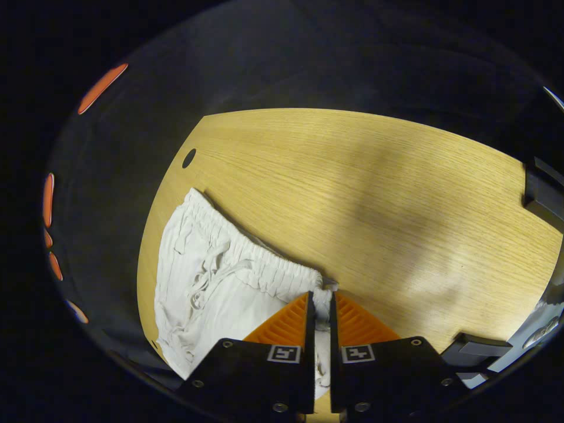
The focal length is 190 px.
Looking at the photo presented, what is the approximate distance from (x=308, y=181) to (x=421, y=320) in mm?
181

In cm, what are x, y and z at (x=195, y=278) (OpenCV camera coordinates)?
(-12.6, 10.2, 22.9)

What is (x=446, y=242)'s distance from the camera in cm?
10.1

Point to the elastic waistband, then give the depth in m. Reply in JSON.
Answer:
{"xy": [257, 264], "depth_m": 0.170}

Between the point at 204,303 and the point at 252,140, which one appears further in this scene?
the point at 252,140

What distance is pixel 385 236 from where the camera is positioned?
0.13 meters

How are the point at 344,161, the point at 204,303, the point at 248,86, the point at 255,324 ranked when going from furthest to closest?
1. the point at 248,86
2. the point at 204,303
3. the point at 344,161
4. the point at 255,324

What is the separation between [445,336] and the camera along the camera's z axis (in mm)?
72

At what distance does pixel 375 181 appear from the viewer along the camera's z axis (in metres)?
0.15

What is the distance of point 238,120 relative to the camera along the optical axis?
0.33m

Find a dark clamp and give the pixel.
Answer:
(549, 194)

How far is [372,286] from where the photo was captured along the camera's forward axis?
0.12 m

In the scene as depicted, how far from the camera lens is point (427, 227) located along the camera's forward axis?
11.3 centimetres

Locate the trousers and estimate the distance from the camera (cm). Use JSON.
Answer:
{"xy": [205, 294], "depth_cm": 20.8}

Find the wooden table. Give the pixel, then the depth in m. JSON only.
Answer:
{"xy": [388, 194], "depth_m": 0.140}

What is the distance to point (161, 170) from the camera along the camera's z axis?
18.18 inches

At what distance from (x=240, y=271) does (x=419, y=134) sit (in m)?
0.24

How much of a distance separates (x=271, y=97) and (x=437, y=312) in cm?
66.9

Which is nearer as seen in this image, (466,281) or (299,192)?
(466,281)

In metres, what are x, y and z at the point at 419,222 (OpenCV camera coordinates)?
(0.107, 0.009, 0.118)

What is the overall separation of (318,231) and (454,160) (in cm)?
15.0
